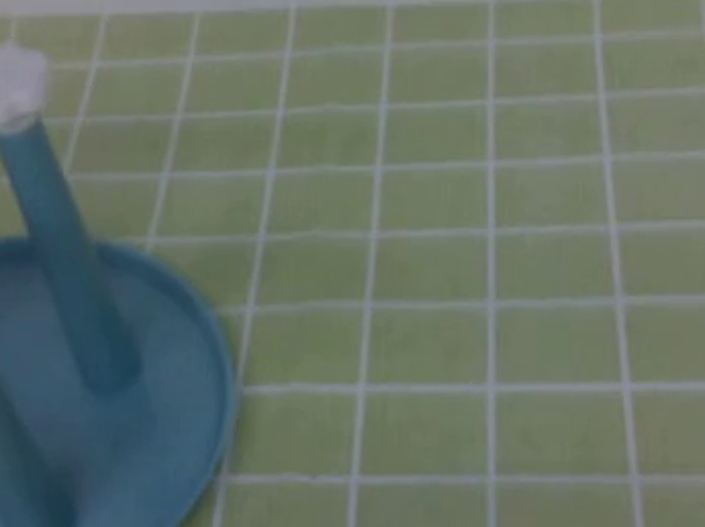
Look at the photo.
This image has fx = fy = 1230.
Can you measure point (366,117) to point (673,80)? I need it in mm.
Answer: 137 mm.
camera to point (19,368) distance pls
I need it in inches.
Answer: 19.1 in.
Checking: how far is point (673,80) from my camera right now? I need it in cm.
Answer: 57.1 cm.
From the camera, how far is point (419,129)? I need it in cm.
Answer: 56.5 cm.
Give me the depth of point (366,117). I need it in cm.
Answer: 57.4 cm.
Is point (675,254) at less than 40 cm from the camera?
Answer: No.
